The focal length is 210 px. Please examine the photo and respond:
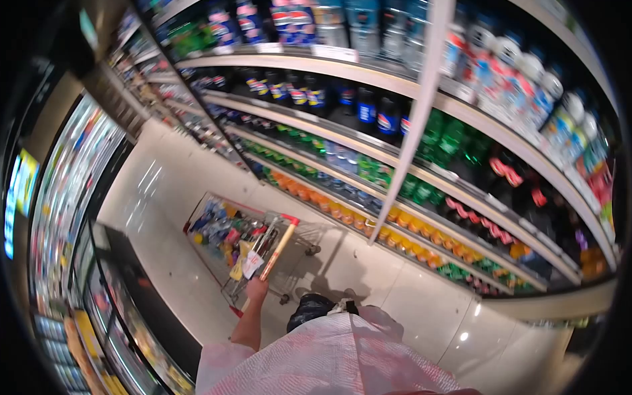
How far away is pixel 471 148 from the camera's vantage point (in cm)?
51.6

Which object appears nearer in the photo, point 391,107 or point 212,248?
point 391,107

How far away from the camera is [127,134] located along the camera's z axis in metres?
3.305

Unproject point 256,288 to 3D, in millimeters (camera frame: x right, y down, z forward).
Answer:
(-229, 347, 709)

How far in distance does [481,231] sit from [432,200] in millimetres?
283

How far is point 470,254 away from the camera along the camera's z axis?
891 millimetres

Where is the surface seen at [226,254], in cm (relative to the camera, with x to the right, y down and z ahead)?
(-60.5, 38.7, 127.0)

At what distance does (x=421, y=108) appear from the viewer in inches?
13.30

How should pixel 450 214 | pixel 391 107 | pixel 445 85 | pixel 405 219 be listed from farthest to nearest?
pixel 405 219 > pixel 450 214 > pixel 391 107 > pixel 445 85

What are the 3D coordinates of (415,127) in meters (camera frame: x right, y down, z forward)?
(0.215, -0.151, 0.387)

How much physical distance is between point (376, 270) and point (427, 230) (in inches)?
28.76

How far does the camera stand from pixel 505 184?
0.441 metres

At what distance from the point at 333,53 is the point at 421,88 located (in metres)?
0.236

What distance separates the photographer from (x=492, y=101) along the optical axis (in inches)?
10.68

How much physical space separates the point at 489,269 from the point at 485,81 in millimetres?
1170

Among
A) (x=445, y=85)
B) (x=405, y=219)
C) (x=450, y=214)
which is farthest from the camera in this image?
(x=405, y=219)

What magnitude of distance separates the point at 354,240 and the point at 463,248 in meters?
0.953

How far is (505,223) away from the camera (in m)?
0.525

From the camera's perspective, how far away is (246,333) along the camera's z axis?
0.442 m

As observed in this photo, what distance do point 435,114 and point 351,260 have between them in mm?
1424

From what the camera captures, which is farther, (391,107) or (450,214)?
(450,214)

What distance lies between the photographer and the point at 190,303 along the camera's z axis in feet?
5.172

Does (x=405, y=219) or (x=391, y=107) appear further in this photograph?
(x=405, y=219)
